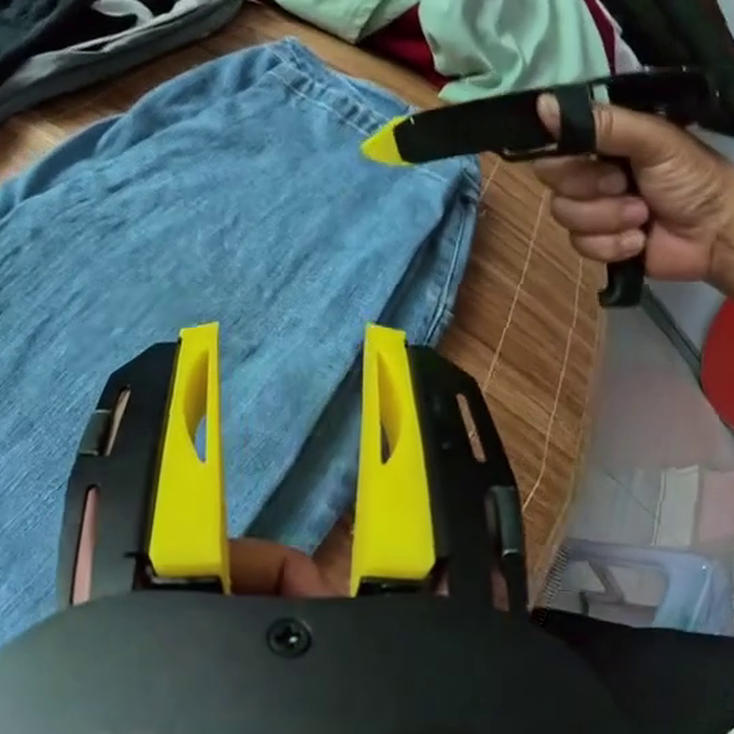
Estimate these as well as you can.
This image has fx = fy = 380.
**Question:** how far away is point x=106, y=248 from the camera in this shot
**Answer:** 22.6 centimetres

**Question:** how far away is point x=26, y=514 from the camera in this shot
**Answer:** 15.7 centimetres

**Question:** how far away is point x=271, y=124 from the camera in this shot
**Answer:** 32.7 centimetres

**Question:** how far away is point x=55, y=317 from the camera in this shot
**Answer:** 19.9 centimetres

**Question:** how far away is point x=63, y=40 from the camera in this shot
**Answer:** 25.1 centimetres

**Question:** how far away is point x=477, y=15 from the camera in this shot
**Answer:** 38.7 centimetres

